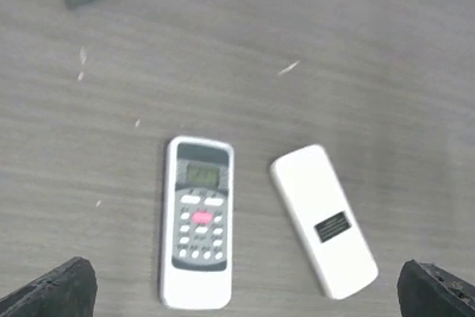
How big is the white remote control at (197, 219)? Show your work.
Physical size ≈ 13.5 cm
Edge pixels: (195, 309), (199, 139)
Size in pixels = √((199 - 195)² + (309 - 139)²) = 170 px
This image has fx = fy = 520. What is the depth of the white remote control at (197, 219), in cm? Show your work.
Distance from the camera = focal length × physical size / size in pixels = 520 × 13.5 / 170 = 41.3 cm
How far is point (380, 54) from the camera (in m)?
0.546
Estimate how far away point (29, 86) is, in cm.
38.4
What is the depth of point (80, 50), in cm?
40.6
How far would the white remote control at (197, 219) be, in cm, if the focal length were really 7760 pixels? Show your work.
Distance from the camera = focal length × physical size / size in pixels = 7760 × 13.5 / 170 = 616.2 cm
